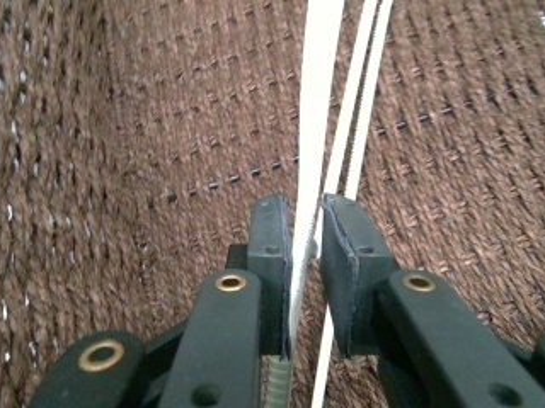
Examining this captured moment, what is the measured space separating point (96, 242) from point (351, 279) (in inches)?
4.62

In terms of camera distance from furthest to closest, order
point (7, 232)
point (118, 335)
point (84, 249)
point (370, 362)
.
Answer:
point (370, 362), point (84, 249), point (7, 232), point (118, 335)

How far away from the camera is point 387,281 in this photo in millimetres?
72

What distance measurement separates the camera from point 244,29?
0.226 meters

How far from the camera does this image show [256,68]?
0.219m

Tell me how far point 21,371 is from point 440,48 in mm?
238

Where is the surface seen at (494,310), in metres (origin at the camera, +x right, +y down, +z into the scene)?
(0.104, 0.050, 0.174)

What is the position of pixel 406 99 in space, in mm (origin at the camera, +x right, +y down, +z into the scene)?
(74, -58, 205)

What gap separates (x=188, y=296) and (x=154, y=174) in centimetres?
7.2

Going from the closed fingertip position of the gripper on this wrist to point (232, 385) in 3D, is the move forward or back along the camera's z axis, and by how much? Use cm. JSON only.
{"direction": "back", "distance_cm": 6.5}

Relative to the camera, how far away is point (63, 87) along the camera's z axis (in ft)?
0.516

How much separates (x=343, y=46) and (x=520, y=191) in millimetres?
123

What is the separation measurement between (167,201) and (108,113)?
6.0 centimetres

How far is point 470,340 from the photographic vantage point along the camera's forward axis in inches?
2.21

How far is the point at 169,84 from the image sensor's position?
8.75 inches

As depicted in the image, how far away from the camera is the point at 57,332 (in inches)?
4.39

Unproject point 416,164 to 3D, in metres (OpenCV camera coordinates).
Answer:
(0.076, -0.021, 0.195)

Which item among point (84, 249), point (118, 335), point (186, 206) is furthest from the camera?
point (186, 206)

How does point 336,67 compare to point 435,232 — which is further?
point 336,67

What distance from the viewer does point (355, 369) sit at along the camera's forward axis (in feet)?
0.574

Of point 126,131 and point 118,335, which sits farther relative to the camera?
point 126,131

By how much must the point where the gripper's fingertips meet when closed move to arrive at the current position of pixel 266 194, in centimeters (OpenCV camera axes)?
(-1.1, -1.3, 8.7)

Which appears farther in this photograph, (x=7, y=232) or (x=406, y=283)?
(x=7, y=232)

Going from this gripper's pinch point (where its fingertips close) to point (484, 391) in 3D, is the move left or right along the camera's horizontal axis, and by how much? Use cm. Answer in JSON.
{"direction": "right", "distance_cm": 2.0}

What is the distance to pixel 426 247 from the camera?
0.605 ft

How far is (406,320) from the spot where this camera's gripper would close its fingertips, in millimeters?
55

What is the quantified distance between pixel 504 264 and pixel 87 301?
7.30 inches
